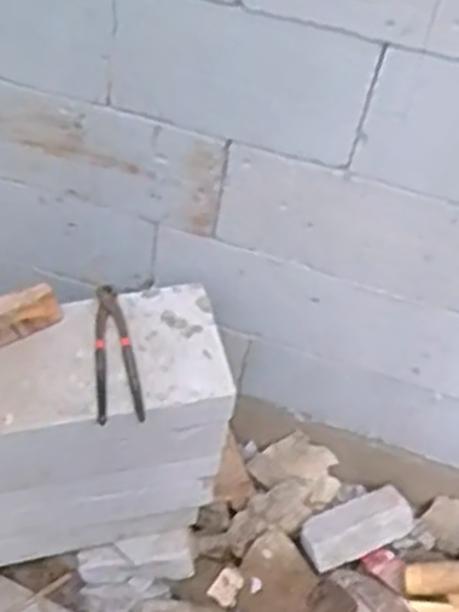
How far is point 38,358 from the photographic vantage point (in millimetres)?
1197

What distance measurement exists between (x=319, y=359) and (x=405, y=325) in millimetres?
183

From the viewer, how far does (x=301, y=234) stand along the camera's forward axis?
1.344 metres

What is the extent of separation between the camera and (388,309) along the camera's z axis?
4.669 feet

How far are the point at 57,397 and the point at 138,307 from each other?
185 millimetres

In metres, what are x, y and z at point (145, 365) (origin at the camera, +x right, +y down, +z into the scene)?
(-0.117, 0.083, 1.213)

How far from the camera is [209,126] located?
4.090 ft

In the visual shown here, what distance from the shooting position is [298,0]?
3.519ft

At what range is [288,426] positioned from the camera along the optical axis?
1.700 meters

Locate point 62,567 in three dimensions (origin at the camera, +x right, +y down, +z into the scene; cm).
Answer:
(-29.8, 46.8, 153.6)

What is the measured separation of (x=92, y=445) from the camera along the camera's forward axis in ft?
3.907

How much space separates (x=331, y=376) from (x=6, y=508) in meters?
0.612

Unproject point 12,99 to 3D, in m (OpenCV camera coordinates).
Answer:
(-0.314, -0.297, 1.273)

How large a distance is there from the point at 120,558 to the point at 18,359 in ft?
1.636

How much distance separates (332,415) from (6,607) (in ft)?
2.247

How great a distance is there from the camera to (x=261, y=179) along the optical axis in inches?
50.62

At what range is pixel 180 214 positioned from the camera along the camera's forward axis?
1.384 metres

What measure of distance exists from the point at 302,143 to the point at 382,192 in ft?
0.429
